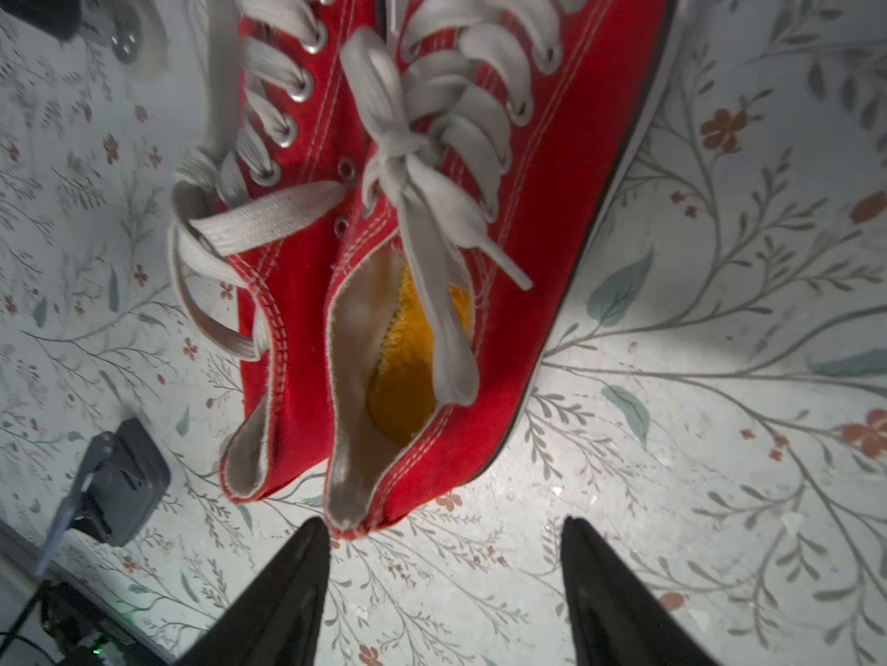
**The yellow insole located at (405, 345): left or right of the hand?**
left

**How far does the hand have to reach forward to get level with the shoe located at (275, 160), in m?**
0.072 m

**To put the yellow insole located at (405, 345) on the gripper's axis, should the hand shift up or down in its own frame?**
up

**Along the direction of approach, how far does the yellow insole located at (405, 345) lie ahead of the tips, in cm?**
5.7 cm

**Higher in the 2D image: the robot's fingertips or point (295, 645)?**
the robot's fingertips

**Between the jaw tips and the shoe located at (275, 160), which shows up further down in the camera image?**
the jaw tips

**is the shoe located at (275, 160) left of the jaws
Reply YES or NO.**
YES

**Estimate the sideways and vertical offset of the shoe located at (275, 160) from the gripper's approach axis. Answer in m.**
left 0.060 m, up 0.078 m

